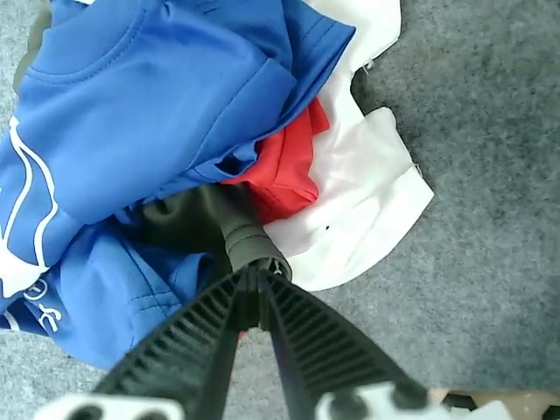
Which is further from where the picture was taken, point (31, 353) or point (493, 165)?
point (31, 353)

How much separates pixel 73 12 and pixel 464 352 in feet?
0.89

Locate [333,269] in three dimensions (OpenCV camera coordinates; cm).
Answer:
(3.3, 3.5, 23.5)

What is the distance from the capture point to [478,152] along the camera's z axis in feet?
0.74

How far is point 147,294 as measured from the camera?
17.1 cm

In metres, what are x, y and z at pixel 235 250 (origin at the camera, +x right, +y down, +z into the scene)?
(-0.020, 0.018, 0.180)

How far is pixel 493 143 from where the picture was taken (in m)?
0.22

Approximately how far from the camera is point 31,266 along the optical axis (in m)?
0.20

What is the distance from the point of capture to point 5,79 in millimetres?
312

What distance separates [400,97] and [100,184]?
0.562 feet

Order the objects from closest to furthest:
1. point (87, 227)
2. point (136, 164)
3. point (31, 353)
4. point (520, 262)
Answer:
point (136, 164) < point (87, 227) < point (520, 262) < point (31, 353)

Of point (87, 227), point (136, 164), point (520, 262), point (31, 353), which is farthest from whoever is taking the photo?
point (31, 353)

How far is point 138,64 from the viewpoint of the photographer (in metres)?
0.17

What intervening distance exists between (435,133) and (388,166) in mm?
60

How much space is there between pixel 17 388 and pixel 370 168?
34.4 centimetres

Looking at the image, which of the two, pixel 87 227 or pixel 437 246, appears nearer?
pixel 87 227

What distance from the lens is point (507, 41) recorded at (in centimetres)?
21.8

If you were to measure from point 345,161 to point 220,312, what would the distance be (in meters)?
0.12

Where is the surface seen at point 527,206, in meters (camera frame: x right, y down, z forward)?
(0.138, -0.002, 0.221)

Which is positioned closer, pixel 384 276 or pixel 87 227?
pixel 87 227

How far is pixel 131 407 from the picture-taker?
0.07 meters

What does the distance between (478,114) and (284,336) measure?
0.620 feet

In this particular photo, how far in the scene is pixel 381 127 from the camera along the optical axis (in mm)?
207
